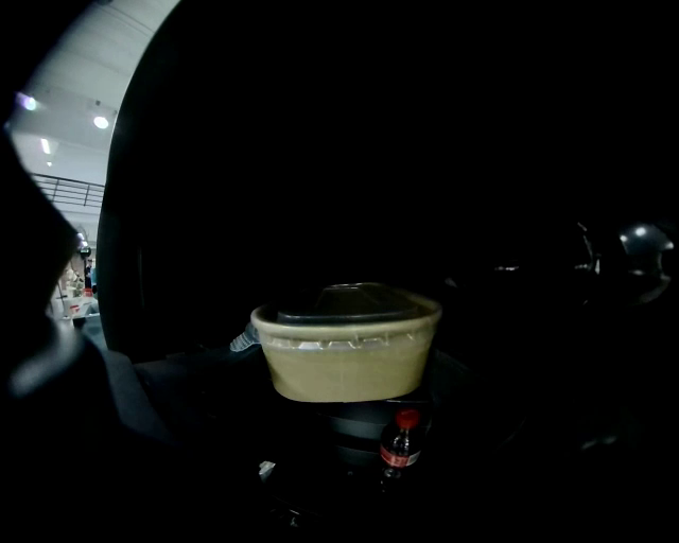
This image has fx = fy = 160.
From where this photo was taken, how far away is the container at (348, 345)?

6.5 centimeters

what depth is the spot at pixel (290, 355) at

6.6 centimeters

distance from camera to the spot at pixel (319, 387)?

6.5 centimeters

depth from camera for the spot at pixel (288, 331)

6.4 centimeters

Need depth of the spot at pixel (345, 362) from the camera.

6.6 centimeters

